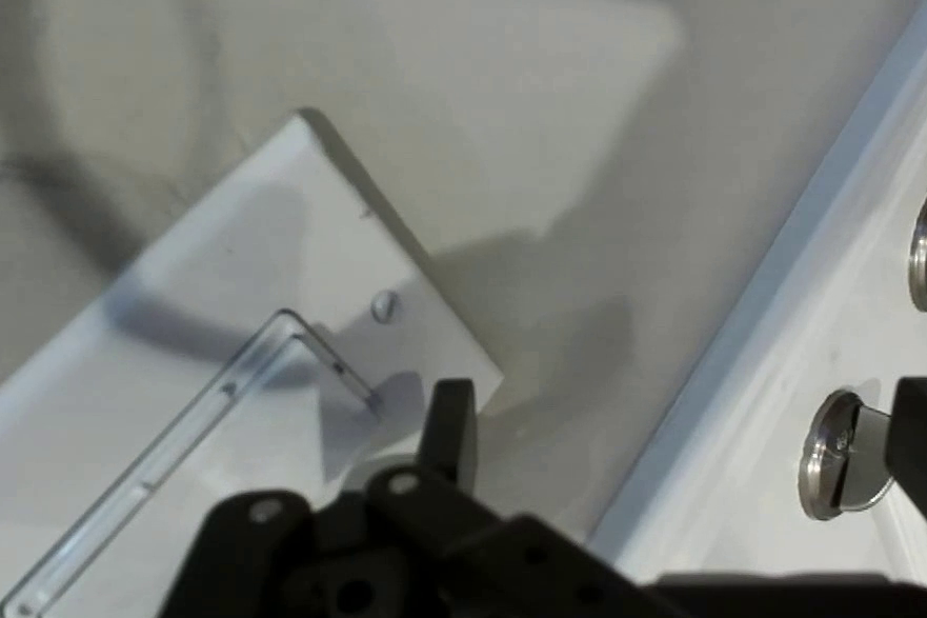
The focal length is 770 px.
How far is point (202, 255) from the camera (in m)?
0.135
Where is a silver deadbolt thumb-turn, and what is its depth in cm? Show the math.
Pixel: (845, 482)
Edge pixels: (840, 391), (846, 511)
Apparent size = √((846 − 840)² + (511 − 391)²) = 120 px
Real size ≈ 5.6 cm
Depth = focal length × real size ÷ apparent size = 770 × 5.6 ÷ 120 = 35.9 cm
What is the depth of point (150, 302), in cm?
13.0
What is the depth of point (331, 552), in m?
0.109
